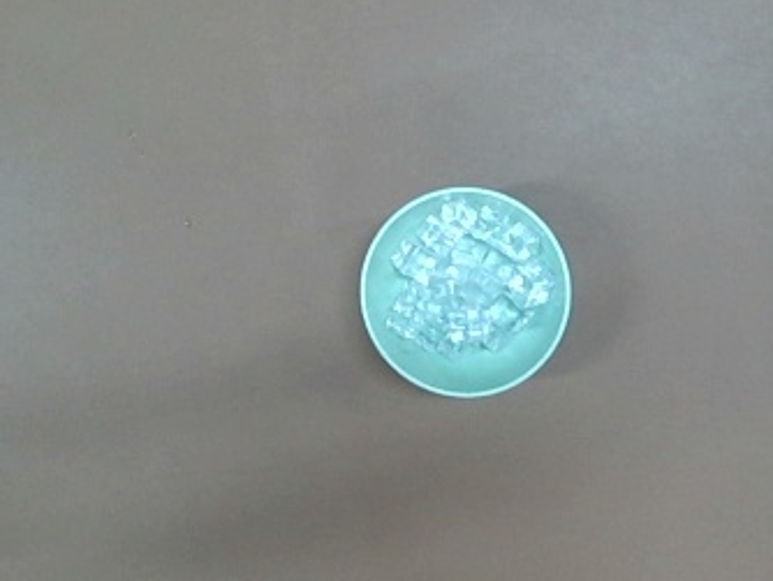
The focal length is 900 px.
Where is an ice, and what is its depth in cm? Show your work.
Location: (470, 283)
Opposite edges: (408, 339), (525, 223)
Size in the image = √((525 - 408)² + (339 - 223)²) = 165 px
Physical size ≈ 10.9 cm
Distance from the camera = focal length × physical size / size in the image = 900 × 10.9 / 165 = 59.5 cm
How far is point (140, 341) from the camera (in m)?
0.63
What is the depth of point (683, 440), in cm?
63.3
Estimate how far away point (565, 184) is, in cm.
60.3
